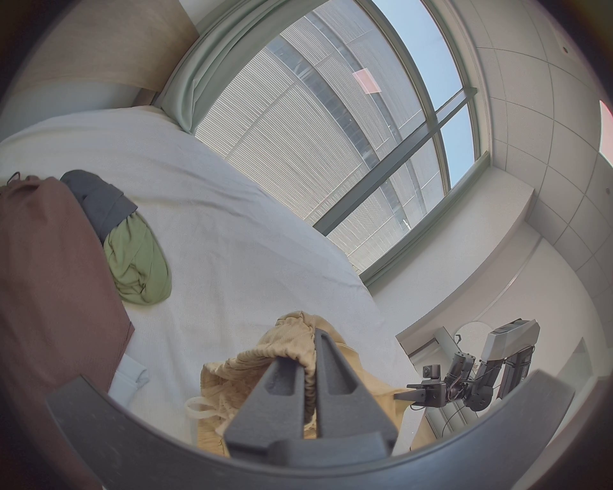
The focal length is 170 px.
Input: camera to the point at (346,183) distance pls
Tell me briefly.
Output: 1.42 m from the camera.
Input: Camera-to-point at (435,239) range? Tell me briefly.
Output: Close to 1.74 m.
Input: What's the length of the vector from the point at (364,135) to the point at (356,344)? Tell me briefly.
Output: Approximately 1.46 m.
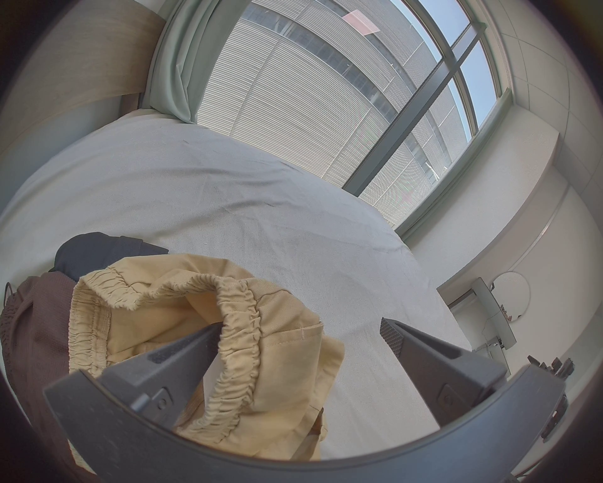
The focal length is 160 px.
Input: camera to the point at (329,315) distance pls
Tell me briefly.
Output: 0.30 m from the camera.
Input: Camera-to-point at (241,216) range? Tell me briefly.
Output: Close to 0.36 m.
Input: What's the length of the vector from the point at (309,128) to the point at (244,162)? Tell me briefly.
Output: Approximately 0.66 m.
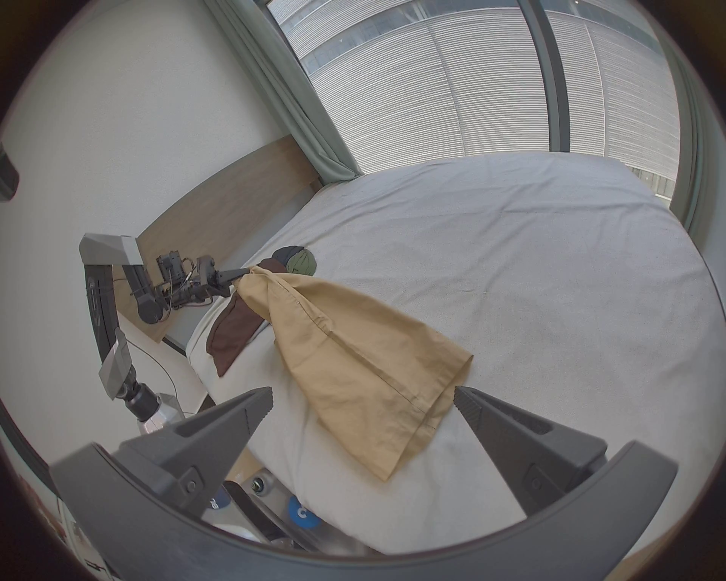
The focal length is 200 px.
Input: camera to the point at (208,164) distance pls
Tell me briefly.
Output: 0.79 m from the camera.
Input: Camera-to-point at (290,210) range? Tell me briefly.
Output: Close to 1.24 m.
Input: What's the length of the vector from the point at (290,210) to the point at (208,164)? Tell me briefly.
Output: Approximately 0.60 m.
